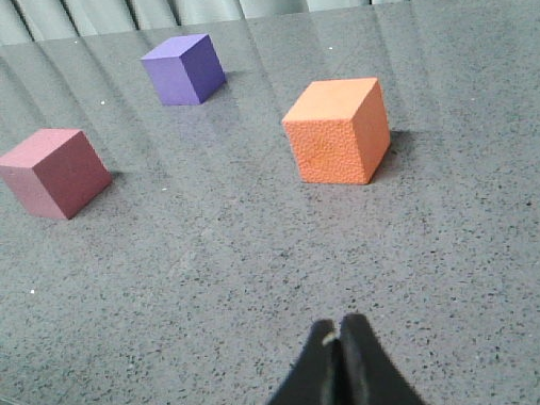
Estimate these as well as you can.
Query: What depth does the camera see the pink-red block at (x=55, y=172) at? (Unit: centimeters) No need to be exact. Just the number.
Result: 45
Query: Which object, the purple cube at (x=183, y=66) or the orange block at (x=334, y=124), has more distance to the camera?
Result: purple cube
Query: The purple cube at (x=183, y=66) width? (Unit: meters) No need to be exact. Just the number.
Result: 0.08
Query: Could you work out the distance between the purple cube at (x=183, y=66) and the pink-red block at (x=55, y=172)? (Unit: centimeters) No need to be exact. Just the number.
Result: 19
